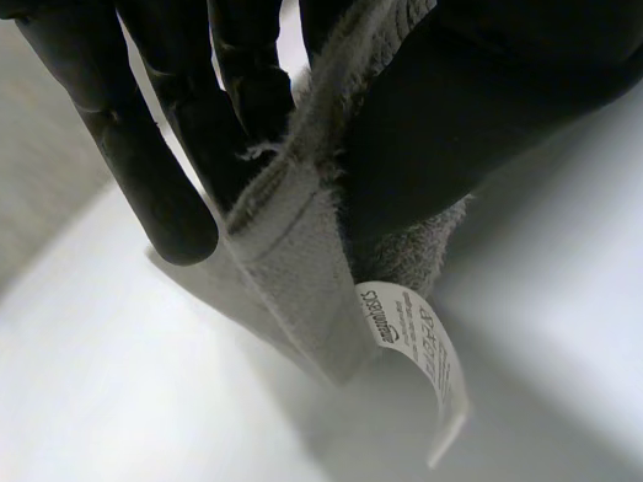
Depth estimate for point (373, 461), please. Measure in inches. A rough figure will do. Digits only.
10
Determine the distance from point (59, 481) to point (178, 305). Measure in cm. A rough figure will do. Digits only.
16
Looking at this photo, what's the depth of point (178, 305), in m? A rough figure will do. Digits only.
0.42
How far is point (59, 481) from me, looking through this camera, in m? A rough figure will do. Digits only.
0.35
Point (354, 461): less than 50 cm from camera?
Yes.
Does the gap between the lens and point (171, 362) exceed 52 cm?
No.
